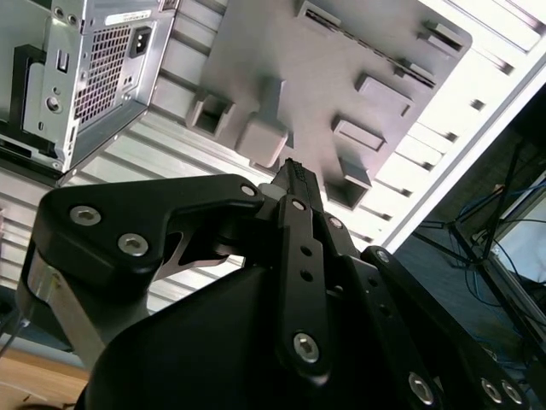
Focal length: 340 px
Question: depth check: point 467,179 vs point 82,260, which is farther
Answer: point 467,179

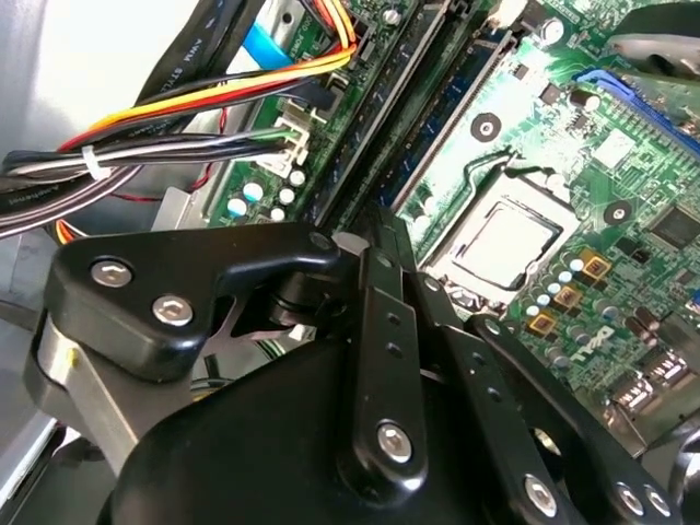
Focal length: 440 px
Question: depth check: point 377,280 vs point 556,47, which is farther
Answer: point 556,47

